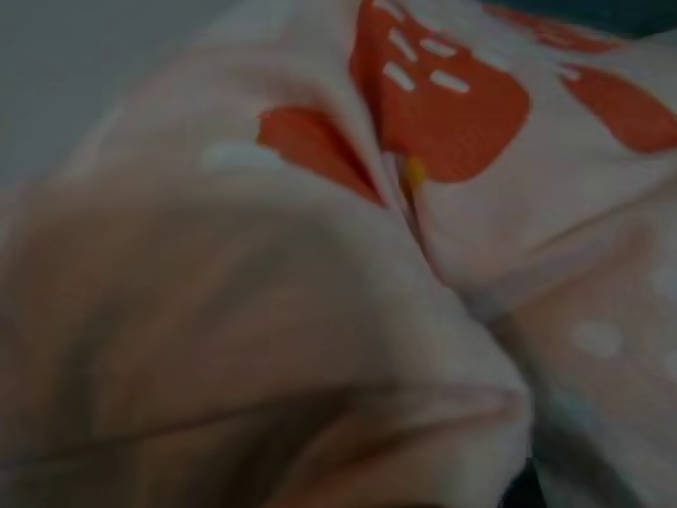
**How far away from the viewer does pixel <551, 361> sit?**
3.2 in

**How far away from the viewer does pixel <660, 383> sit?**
3.1 in

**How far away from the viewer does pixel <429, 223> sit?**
3.7 in

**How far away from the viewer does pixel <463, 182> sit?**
3.9 in

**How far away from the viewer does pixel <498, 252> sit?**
3.6 in

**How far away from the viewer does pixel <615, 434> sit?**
3.0 in

